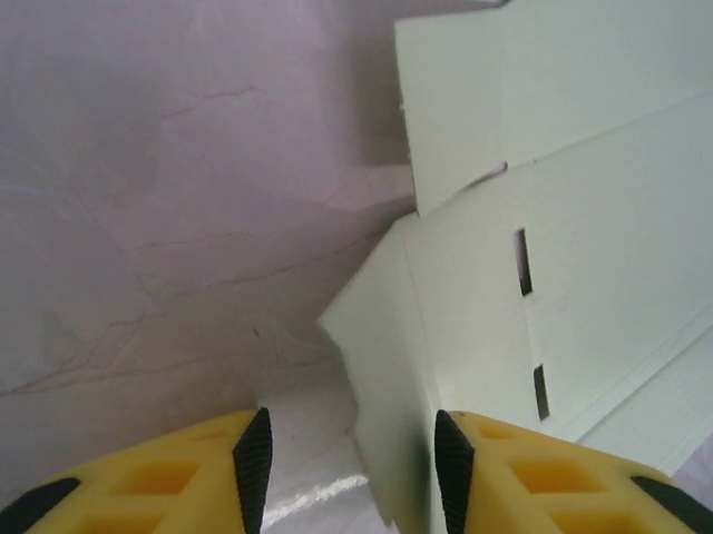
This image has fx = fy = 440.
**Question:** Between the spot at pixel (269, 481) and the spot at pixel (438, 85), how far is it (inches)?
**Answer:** 3.8 in

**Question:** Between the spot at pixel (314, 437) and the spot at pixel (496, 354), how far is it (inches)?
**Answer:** 2.3 in

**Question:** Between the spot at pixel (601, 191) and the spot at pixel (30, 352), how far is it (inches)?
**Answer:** 6.1 in

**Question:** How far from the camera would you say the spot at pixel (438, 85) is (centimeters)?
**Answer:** 9.6 cm

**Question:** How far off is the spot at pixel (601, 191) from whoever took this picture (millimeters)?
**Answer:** 141 mm

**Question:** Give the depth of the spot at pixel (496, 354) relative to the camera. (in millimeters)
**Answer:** 129 mm

